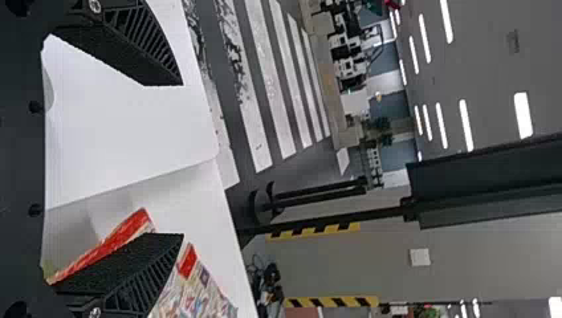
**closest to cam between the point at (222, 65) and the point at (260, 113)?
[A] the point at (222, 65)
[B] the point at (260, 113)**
A

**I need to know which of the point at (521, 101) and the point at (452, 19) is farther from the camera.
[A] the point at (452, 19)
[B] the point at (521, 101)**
A

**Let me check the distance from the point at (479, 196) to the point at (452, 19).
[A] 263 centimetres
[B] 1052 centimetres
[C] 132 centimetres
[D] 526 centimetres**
D

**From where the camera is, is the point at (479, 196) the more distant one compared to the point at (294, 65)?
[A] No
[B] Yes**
A

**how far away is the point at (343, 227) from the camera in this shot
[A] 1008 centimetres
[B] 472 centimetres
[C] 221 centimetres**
C

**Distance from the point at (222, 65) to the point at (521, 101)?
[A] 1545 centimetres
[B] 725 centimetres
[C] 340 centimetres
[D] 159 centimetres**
C

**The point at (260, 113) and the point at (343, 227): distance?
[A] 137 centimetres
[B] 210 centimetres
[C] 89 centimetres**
A

